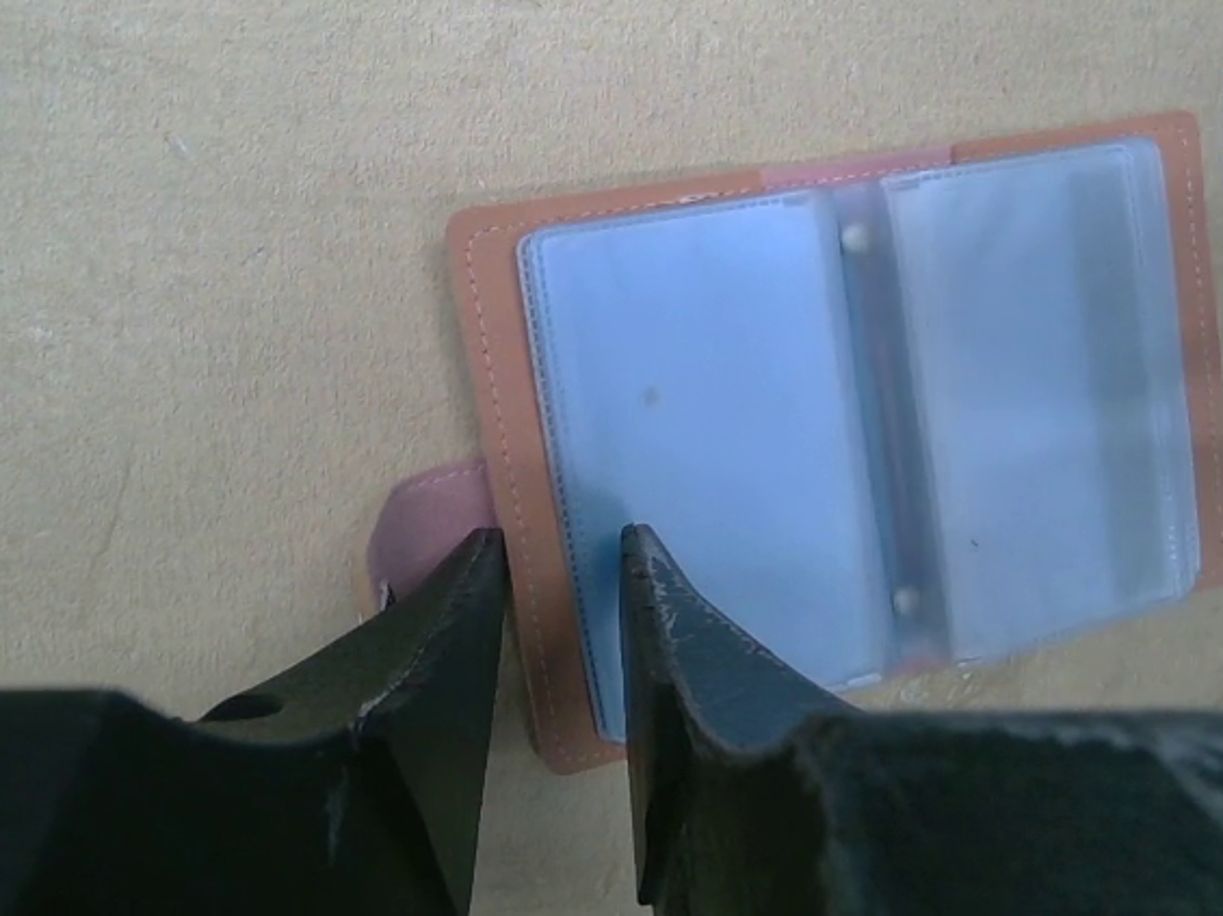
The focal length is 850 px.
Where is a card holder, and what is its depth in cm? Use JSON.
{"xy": [888, 401], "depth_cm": 15.9}
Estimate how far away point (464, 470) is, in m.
0.150
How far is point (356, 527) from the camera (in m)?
0.147
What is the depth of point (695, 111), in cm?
15.7
